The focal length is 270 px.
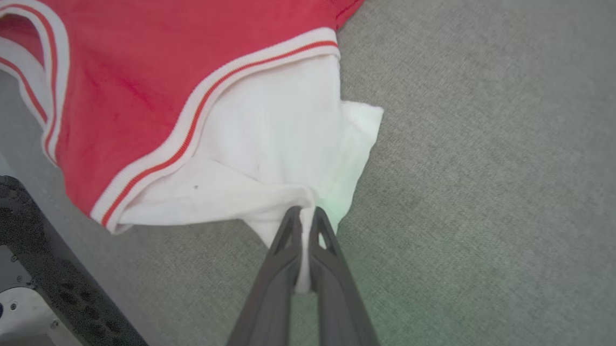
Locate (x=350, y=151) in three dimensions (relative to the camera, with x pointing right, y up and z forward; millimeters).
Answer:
(22, 11, 136)

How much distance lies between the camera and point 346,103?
0.147 meters

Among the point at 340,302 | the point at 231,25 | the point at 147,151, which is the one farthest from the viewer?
the point at 231,25

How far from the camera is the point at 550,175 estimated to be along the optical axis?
0.145 meters

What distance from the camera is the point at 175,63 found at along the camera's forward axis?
5.35 inches

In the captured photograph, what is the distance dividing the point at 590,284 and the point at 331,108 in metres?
0.157

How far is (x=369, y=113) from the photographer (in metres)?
0.147

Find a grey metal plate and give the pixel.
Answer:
(8, 292)

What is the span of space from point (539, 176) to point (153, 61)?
0.215 metres

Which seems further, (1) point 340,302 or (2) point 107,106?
(2) point 107,106

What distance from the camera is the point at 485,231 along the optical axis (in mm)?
136

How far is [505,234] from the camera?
0.136 meters

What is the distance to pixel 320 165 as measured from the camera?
0.125 metres

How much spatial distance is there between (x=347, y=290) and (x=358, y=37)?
0.496 ft

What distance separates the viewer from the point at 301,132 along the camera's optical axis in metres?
0.128

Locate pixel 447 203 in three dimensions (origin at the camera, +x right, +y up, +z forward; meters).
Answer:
(0.072, -0.016, 0.139)

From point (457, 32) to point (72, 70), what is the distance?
0.228 meters
